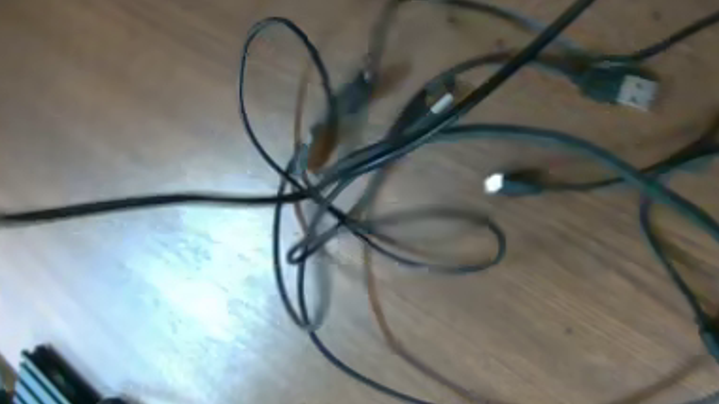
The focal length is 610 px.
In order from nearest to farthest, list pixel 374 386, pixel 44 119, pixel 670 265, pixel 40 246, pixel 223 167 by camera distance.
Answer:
pixel 670 265, pixel 374 386, pixel 223 167, pixel 44 119, pixel 40 246

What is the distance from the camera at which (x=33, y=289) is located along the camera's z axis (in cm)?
56.9

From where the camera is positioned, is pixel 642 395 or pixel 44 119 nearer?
pixel 642 395

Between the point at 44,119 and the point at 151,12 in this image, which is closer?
the point at 151,12

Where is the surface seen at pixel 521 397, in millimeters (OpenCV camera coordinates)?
(83, 100, 312)

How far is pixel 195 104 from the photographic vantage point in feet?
1.36

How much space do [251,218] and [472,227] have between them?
15.4cm

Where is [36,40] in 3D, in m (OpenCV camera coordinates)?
(-0.266, -0.133, 0.506)

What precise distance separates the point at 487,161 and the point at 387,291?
9.6 cm

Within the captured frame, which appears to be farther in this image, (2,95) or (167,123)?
(2,95)

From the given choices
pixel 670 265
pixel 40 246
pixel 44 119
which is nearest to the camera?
pixel 670 265

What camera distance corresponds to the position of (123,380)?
0.51m

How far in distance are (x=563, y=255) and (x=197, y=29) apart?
0.887 ft

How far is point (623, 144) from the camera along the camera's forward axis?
268mm

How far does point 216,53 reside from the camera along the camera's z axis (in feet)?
1.30

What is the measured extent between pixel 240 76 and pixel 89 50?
0.16 metres

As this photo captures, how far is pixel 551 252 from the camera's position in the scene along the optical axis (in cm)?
29.3

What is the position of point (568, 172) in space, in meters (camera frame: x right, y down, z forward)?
(0.097, -0.013, 0.283)

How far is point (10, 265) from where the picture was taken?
58.5 cm

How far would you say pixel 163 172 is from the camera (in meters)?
0.44

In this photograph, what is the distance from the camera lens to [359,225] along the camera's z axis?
35.3 cm

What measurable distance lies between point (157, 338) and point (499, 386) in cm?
27.7

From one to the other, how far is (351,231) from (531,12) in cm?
15.3
